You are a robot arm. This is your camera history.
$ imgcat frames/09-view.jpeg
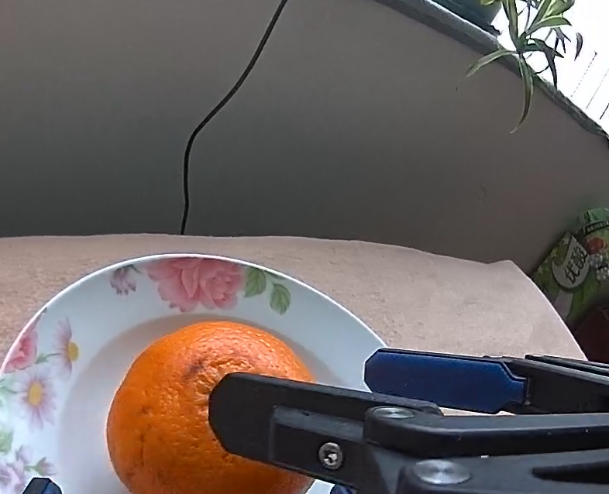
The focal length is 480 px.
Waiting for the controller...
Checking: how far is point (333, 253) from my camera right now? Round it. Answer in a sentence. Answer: The depth of point (333, 253) is 33 centimeters.
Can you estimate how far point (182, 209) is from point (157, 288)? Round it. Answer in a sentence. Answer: The straight-line distance between point (157, 288) and point (182, 209) is 24 centimeters.
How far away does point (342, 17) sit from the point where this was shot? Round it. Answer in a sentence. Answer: By my estimate, point (342, 17) is 38 centimeters from the camera.
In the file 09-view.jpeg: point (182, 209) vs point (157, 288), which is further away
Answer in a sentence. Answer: Comparing point (157, 288) and point (182, 209), the more distant object is point (182, 209).
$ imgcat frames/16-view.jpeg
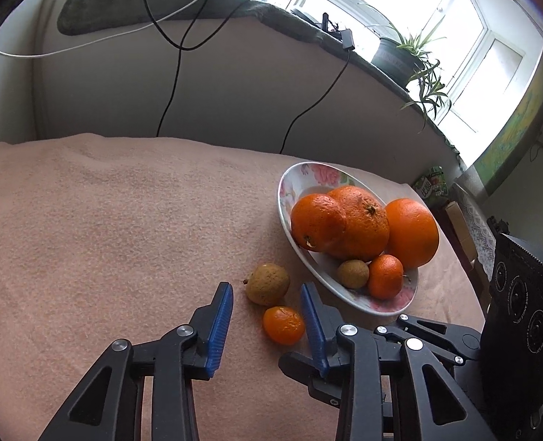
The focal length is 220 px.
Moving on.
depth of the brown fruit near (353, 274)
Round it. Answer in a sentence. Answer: The brown fruit near (353, 274) is at a depth of 16 centimeters.
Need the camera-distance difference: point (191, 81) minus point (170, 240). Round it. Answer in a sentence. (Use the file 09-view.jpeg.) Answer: Taking point (170, 240) as the reference, point (191, 81) is farther away by 8 centimeters.
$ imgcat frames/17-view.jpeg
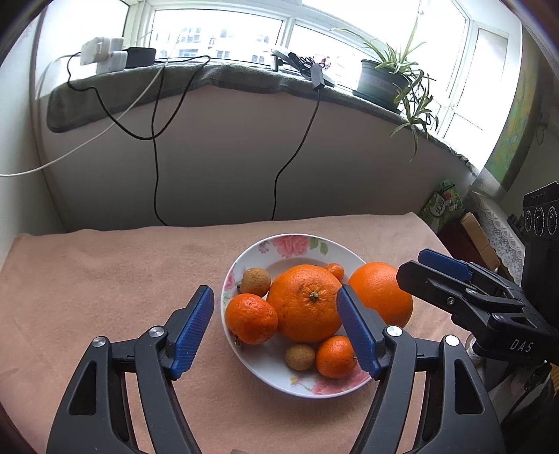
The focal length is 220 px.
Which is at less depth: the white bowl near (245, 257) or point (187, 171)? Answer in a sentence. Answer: Between the white bowl near (245, 257) and point (187, 171), the one closer to the camera is the white bowl near (245, 257).
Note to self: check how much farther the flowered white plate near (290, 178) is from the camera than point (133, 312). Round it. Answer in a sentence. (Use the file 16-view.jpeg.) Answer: The extra depth of the flowered white plate near (290, 178) over point (133, 312) is 10 centimeters.
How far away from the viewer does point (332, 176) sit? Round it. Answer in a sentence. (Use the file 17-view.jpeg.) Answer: Relative to the camera, point (332, 176) sits at a depth of 47 centimeters.
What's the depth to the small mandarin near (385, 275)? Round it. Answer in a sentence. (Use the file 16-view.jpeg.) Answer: The z-distance from the camera to the small mandarin near (385, 275) is 15 centimeters.
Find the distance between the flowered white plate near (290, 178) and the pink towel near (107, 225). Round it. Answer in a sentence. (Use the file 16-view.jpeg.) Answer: The Euclidean distance from the flowered white plate near (290, 178) to the pink towel near (107, 225) measures 16 centimeters.
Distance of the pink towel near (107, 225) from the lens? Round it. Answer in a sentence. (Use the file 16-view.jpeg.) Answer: The pink towel near (107, 225) appears at a camera distance of 13 centimeters.
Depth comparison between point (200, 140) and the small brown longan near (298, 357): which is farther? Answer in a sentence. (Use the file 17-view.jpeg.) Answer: Comparing point (200, 140) with the small brown longan near (298, 357), the object at greater depth is point (200, 140).
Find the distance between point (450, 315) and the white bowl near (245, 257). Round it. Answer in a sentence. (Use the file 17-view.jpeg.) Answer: The distance from point (450, 315) to the white bowl near (245, 257) is 33 centimeters.
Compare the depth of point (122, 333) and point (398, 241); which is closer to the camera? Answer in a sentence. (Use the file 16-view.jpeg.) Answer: Between point (122, 333) and point (398, 241), the one more in the foreground is point (122, 333).
